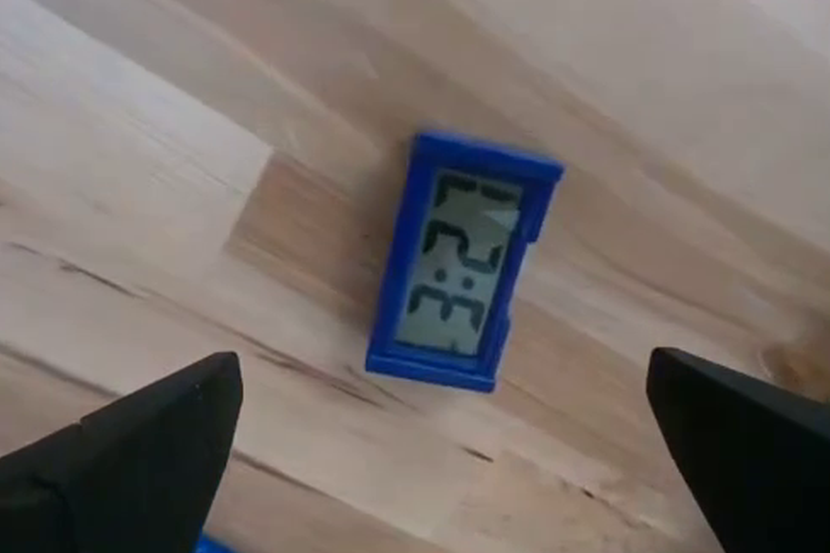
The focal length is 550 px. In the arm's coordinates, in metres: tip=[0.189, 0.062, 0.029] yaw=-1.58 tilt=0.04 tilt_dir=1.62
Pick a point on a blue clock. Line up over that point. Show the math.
Blue clock: pixel (463, 279)
Where the gripper would land: (450, 288)
Error right in the picture ~ 0.003 m
Error up in the picture ~ 0.003 m
Picture right, in the arm's axes = (cos(yaw), sin(yaw)) = (cos(-1.58), sin(-1.58)) = (-0.009, -1.000)
Picture up, in the arm's axes = (-sin(yaw), cos(yaw)) = (1.000, -0.009)
Move = error right * picture right + error up * picture up = 0.003 * (-0.009, -1.000) + 0.003 * (1.000, -0.009) = (0.003, -0.003) m
New position = tip + move = (0.189, 0.062) + (0.003, -0.003) = (0.192, 0.059) m
Distance to move = sqrt(0.003**2 + (-0.003)**2) = 0.004 m
Already lined up (within 0.02 m)? 0.004 < 0.02, so yes
